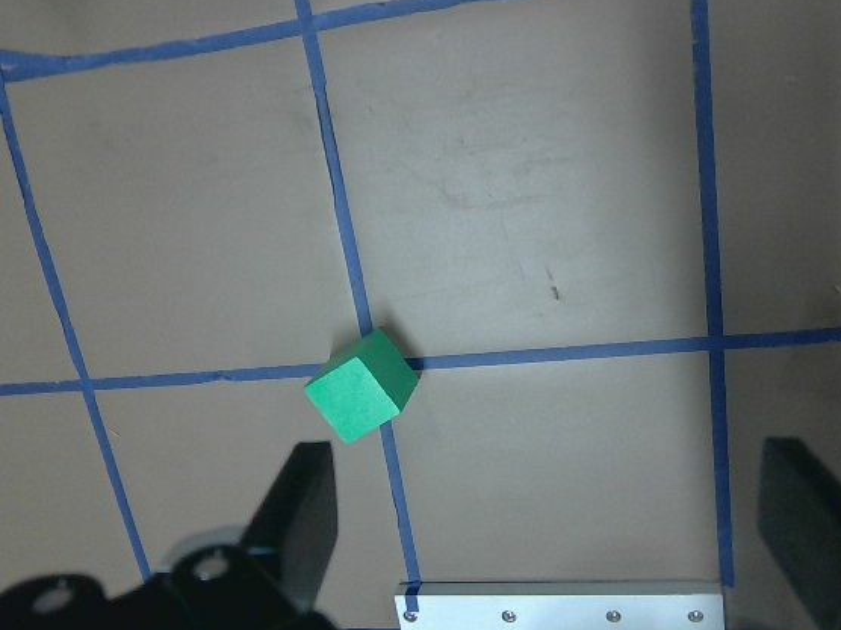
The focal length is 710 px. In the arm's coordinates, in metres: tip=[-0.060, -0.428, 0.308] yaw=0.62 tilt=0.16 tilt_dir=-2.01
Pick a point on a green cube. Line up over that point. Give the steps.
Green cube: at (365, 386)
Where the gripper would land: (590, 204)
Error right in the picture ≈ -0.141 m
Error up in the picture ≈ -0.111 m
Picture right, in the arm's axes = (cos(yaw), sin(yaw)) = (cos(0.62), sin(0.62)) = (0.814, 0.581)
Picture up, in the arm's axes = (-sin(yaw), cos(yaw)) = (-0.581, 0.814)
Move = error right × picture right + error up × picture up = -0.141 × (0.814, 0.581) + (-0.111) × (-0.581, 0.814) = (-0.050, -0.172) m
Target = tip + move = (-0.060, -0.428) + (-0.050, -0.172) = (-0.110, -0.600) m
Distance to move = √((-0.050)² + (-0.172)²) = 0.179 m
Lined up before the move (within 0.02 m)? 0.179 ≥ 0.02, so no
